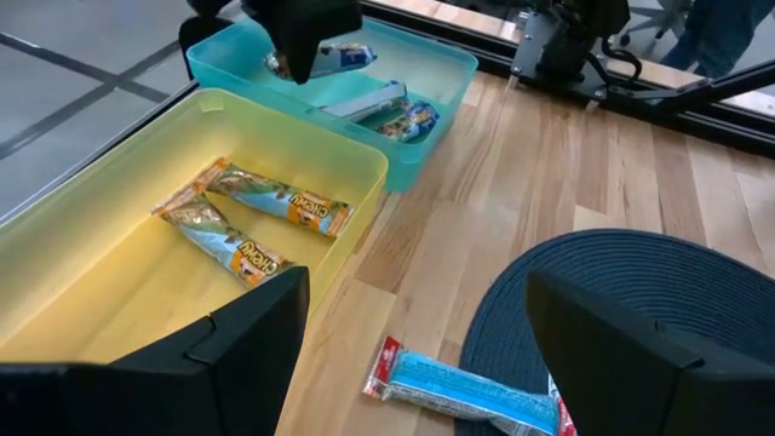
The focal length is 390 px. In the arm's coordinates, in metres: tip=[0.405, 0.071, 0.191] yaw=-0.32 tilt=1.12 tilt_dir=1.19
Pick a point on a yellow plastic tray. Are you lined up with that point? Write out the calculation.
Yellow plastic tray: at (73, 291)
Spot straight below the gripper: below the image
Gap right in the image ~ -0.223 m
Gap up in the image ~ 0.099 m
Image right, in the arm's axes = (cos(yaw), sin(yaw)) = (cos(-0.32), sin(-0.32)) = (0.949, -0.315)
Image up, in the arm's axes = (-sin(yaw), cos(yaw)) = (0.315, 0.949)
Move = gap right * image right + gap up * image up = -0.223 * (0.949, -0.315) + 0.099 * (0.315, 0.949) = (-0.180, 0.164) m
Target = tip + move = (0.405, 0.071) + (-0.180, 0.164) = (0.225, 0.235) m
Distance to move = sqrt((-0.180)**2 + 0.164**2) = 0.244 m
Lined up (within 0.02 m)? 0.244 >= 0.02, so no
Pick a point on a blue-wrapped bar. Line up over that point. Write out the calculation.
Blue-wrapped bar: at (466, 386)
Spot straight below the gripper: below the image
Gap right in the image ~ 0.058 m
Gap up in the image ~ 0.036 m
Image right, in the arm's axes = (cos(yaw), sin(yaw)) = (cos(-0.32), sin(-0.32)) = (0.949, -0.315)
Image up, in the arm's axes = (-sin(yaw), cos(yaw)) = (0.315, 0.949)
Move = gap right * image right + gap up * image up = 0.058 * (0.949, -0.315) + 0.036 * (0.315, 0.949) = (0.066, 0.016) m
Target = tip + move = (0.405, 0.071) + (0.066, 0.016) = (0.471, 0.087) m
Distance to move = sqrt(0.066**2 + 0.016**2) = 0.068 m
Lined up already (within 0.02 m)? 0.068 >= 0.02, so no
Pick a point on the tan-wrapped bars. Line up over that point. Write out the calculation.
Tan-wrapped bars: at (273, 196)
Spot straight below the gripper: below the image
Gap right in the image ~ -0.094 m
Gap up in the image ~ 0.184 m
Image right, in the arm's axes = (cos(yaw), sin(yaw)) = (cos(-0.32), sin(-0.32)) = (0.949, -0.315)
Image up, in the arm's axes = (-sin(yaw), cos(yaw)) = (0.315, 0.949)
Move = gap right * image right + gap up * image up = -0.094 * (0.949, -0.315) + 0.184 * (0.315, 0.949) = (-0.031, 0.204) m
Target = tip + move = (0.405, 0.071) + (-0.031, 0.204) = (0.374, 0.275) m
Distance to move = sqrt((-0.031)**2 + 0.204**2) = 0.206 m
Lined up already (within 0.02 m)? 0.206 >= 0.02, so no
